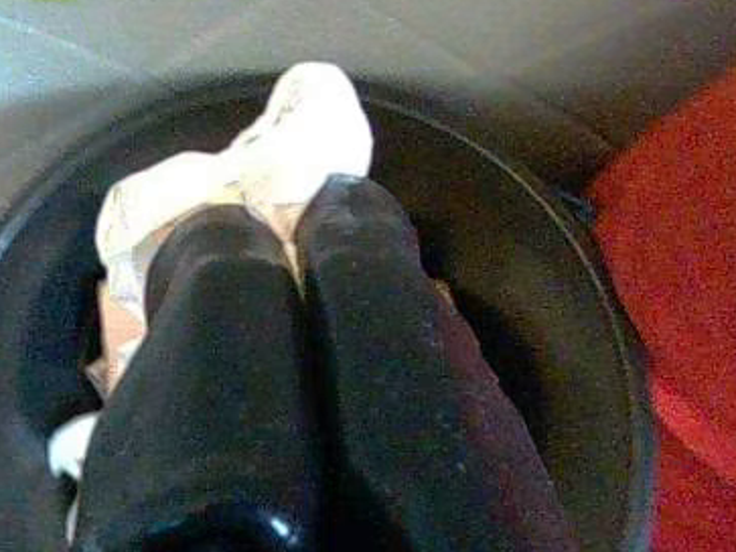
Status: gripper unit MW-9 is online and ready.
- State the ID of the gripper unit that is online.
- MW-9
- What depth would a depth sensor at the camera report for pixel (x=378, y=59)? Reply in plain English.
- 0.337 meters or so.
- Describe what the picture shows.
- A wrist-camera view looks down past two dark gripper fingers into a round black container with pale, crumpled rubbish in it, with a grey tiled floor behind and something bright red on the right.
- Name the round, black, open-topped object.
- It looks like a waste bin.
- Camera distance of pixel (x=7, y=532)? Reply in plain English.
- About 0.353 meters.
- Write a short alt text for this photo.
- Two dark gripper fingers reach into a round black bin holding crumpled white material.
